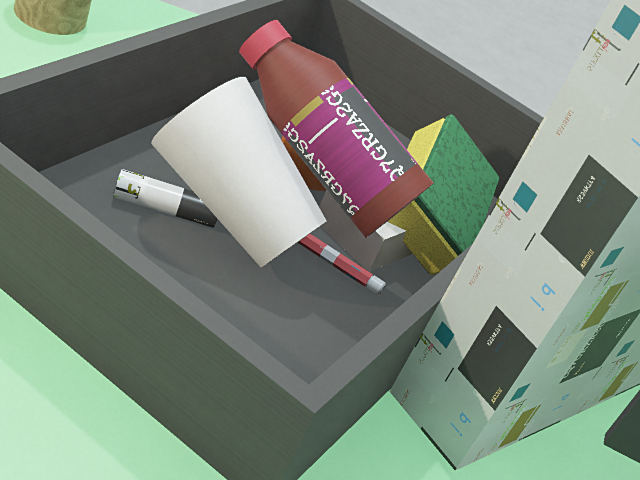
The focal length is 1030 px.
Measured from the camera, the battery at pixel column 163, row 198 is 628 millimetres away.
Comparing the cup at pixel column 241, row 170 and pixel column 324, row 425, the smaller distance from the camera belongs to pixel column 324, row 425.
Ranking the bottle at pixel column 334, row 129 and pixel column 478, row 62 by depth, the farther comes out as pixel column 478, row 62.
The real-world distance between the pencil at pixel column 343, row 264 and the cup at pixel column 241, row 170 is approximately 103 millimetres.
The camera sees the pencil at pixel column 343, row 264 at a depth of 651 millimetres.
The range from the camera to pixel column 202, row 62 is 715 millimetres.
